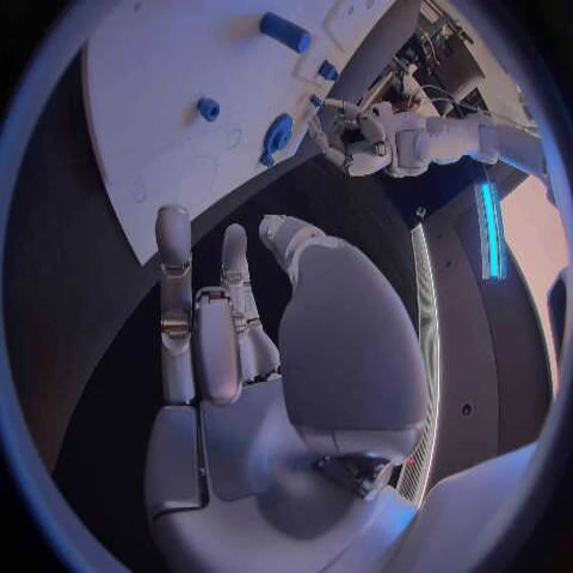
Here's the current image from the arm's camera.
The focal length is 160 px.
Which has more distance from the camera: the knob seen at [277, 134] or pixel [241, 110]?
=> The knob seen at [277, 134].
Which has more distance from the camera: pixel [204, 156] or pixel [233, 152]?
=> Pixel [233, 152].
Which has more distance from the camera: pixel [143, 202] or pixel [253, 109]?
=> Pixel [253, 109].
